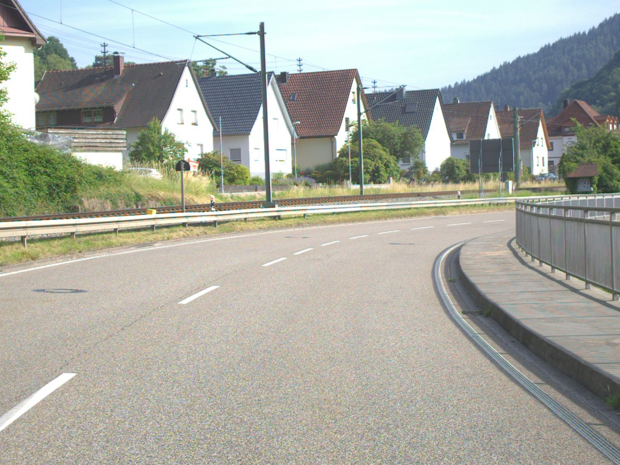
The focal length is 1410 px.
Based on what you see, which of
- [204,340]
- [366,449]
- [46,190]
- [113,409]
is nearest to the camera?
[366,449]

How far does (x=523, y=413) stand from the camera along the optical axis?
10.3m

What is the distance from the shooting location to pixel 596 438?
917 cm

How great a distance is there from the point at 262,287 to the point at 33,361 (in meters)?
10.7

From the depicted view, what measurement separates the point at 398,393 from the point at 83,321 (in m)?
6.40

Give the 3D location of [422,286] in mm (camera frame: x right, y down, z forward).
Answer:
(1934, 918, 24260)

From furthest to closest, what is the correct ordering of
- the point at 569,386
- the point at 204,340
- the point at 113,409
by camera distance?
the point at 204,340, the point at 569,386, the point at 113,409

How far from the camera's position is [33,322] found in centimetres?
1631

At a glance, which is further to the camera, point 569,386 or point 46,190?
point 46,190

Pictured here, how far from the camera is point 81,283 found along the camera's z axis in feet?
75.0

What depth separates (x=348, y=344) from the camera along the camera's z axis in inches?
585

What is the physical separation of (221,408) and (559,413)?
246cm

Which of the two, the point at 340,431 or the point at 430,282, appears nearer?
the point at 340,431

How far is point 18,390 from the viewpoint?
430 inches

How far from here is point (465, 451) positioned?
863cm

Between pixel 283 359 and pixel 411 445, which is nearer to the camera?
pixel 411 445

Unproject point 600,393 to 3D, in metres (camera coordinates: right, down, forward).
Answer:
(2.33, 1.29, 11.42)

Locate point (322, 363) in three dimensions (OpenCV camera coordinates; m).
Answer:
(0.12, 1.20, 13.05)

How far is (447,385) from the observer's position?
11785 millimetres

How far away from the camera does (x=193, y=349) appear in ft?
45.8

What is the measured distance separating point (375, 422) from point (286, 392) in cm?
148

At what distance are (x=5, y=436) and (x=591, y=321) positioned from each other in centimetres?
837

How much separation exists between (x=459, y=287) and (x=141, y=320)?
8.71 m
